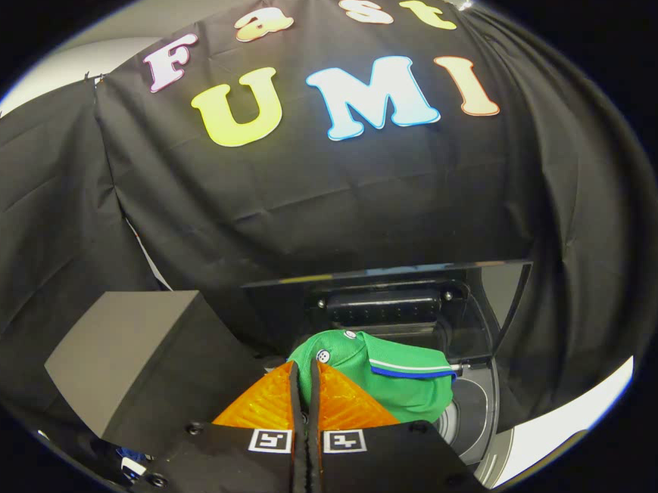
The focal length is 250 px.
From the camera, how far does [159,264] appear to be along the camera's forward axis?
88.6 cm

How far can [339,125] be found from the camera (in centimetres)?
66.9

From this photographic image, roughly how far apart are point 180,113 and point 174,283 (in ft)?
2.709

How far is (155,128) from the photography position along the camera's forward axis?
0.667 meters

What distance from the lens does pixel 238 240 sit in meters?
0.895

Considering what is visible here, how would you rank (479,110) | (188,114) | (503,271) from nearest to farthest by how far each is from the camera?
(503,271)
(479,110)
(188,114)

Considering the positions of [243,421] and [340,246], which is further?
[340,246]

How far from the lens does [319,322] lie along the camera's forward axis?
0.319m

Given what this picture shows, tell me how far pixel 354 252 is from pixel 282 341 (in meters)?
0.551

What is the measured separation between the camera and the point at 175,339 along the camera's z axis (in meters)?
0.252

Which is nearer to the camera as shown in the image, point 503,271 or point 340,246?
point 503,271

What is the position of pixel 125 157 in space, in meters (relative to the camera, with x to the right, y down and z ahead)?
(-0.801, -0.441, 0.683)

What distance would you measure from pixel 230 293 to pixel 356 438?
3.496 ft

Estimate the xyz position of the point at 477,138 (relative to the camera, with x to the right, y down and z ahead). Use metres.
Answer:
(0.482, -0.406, 0.621)

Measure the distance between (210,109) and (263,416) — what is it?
945 mm

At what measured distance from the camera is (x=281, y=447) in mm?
50

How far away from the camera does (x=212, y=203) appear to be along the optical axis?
828 millimetres

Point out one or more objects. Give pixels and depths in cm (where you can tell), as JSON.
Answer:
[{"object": "green shirt", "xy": [401, 379]}, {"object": "washer", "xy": [478, 429]}, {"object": "grey box", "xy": [122, 361], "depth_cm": 20.2}, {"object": "black cloth wall", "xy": [310, 210], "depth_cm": 81.0}]
